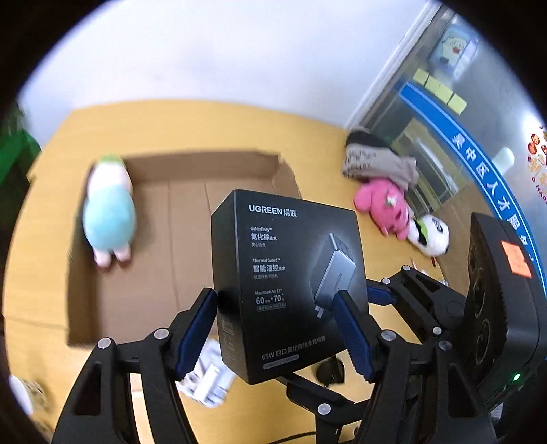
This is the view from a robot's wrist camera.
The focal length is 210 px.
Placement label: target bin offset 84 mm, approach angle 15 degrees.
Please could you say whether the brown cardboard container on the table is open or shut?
Open
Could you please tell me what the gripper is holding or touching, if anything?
A black box
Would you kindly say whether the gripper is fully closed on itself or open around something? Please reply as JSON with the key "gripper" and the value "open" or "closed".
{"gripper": "open"}
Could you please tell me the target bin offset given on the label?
The target bin offset is 84 mm.
Please report the distance between the lens and the open cardboard box at pixel column 191, row 212. Use m.
0.390
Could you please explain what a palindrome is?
A palindrome is a word or phrase that reads the same forwards and backwards.
